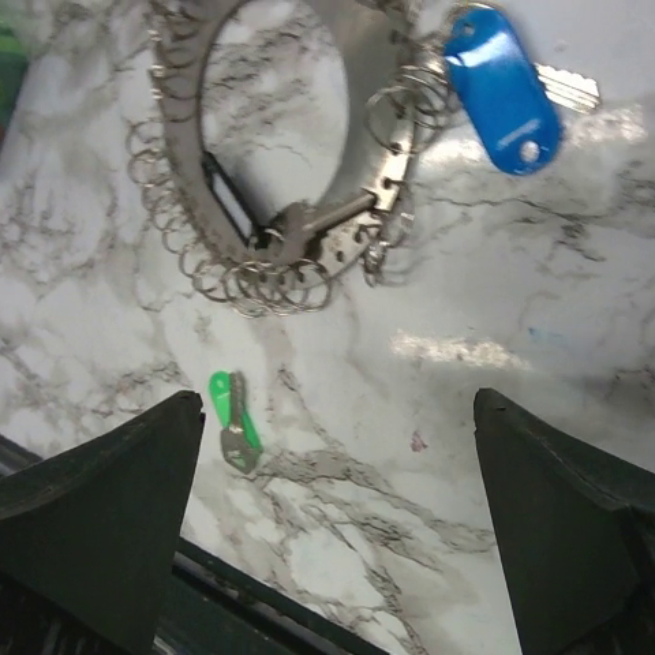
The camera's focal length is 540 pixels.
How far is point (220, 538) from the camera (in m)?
0.308
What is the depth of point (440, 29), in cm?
16.2
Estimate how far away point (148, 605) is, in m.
0.109
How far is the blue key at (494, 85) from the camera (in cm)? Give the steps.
Physical span ~ 4.5 cm
Opposite edges: (443, 47), (562, 137)
Apparent span = sqrt((562 - 443)**2 + (137 - 47)**2) = 149 px
Distance from the camera = focal length * physical span / apparent span = 540 * 4.5 / 149 = 16.3 cm
